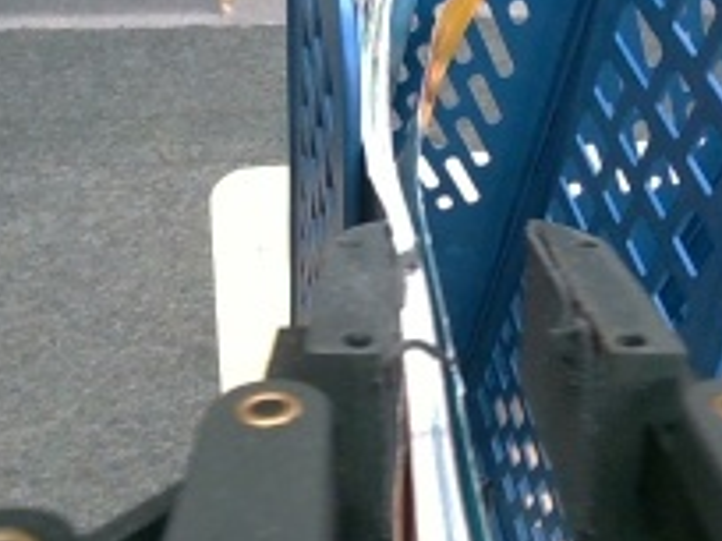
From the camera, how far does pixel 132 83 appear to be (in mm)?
1431

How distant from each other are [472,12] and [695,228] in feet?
0.266

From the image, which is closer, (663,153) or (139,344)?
(663,153)

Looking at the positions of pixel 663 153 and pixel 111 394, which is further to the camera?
pixel 111 394

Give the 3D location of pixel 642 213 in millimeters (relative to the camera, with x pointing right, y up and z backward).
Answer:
(72, 15, -194)

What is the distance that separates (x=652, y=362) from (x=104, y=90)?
4.832 feet

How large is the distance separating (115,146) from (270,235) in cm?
99.4

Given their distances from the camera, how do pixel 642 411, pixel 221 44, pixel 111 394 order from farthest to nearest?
1. pixel 221 44
2. pixel 111 394
3. pixel 642 411

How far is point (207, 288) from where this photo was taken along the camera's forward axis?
3.847 ft

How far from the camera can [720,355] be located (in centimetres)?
16.4

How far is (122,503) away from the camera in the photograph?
3.216 feet

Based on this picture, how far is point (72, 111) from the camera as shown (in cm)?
137.8

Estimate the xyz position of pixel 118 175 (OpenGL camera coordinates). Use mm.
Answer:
(-407, 162, -1295)

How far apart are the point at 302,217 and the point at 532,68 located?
8.3 cm

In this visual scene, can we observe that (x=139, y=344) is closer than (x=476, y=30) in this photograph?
No

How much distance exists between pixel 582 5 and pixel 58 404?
1.000 m

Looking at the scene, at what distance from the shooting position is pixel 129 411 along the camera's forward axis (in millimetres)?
1051

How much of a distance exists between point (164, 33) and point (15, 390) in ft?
2.578

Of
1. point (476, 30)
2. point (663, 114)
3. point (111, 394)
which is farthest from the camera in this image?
point (111, 394)

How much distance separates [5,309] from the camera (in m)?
1.134

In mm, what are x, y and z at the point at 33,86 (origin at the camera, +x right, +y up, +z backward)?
(-601, 340, -1409)

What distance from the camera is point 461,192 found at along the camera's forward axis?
267mm

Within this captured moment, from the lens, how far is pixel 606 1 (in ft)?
0.649
